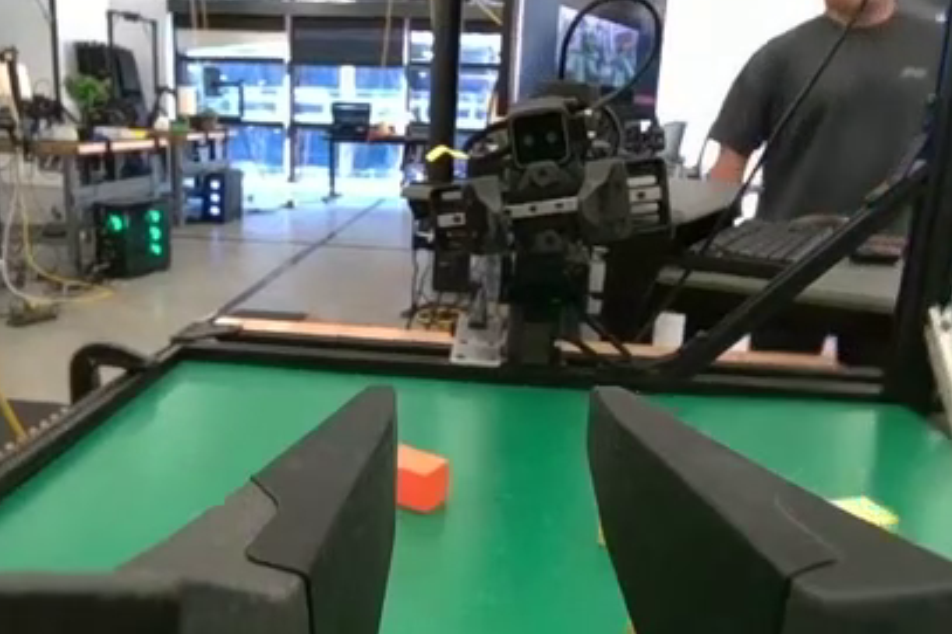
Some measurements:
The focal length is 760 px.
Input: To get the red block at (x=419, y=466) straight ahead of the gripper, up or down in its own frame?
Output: down
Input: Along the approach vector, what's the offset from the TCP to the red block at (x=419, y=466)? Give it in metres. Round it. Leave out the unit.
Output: 0.35
